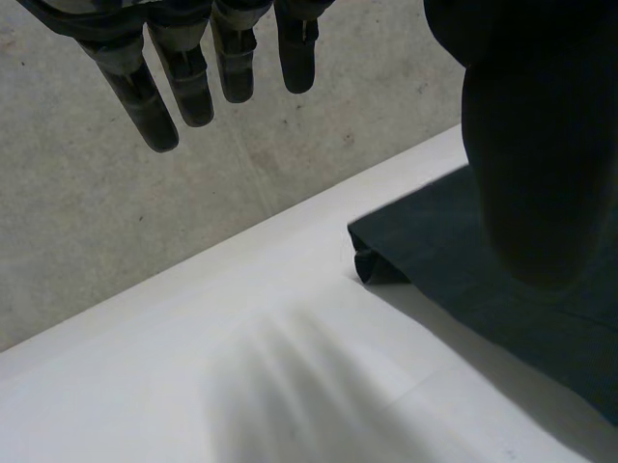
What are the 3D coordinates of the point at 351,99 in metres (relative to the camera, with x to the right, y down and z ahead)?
(0.080, -0.256, 0.717)

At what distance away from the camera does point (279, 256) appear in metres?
0.531

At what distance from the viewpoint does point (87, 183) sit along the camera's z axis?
1.899 feet

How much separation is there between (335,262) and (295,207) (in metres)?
0.242

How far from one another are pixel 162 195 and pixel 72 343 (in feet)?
0.828

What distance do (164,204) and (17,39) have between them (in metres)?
0.298

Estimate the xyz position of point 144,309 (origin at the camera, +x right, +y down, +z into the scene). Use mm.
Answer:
(-232, 105, 530)

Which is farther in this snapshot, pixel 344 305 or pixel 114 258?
pixel 114 258

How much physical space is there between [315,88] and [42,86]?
426 mm

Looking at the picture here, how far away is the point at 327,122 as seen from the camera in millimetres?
706

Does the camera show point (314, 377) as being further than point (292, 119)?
No

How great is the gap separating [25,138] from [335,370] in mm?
553

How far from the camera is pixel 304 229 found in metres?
0.586

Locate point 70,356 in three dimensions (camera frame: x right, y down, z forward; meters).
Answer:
(-0.309, 0.157, 0.484)

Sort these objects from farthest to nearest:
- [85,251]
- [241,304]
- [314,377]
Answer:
[85,251], [241,304], [314,377]

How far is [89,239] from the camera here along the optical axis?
0.587 metres

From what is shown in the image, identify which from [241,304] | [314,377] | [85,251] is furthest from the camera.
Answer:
[85,251]

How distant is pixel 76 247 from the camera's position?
58.2cm

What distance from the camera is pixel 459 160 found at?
2.047 ft

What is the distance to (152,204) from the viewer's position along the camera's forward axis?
0.615 meters

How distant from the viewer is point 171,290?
55.2 centimetres

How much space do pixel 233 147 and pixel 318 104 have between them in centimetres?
17.7
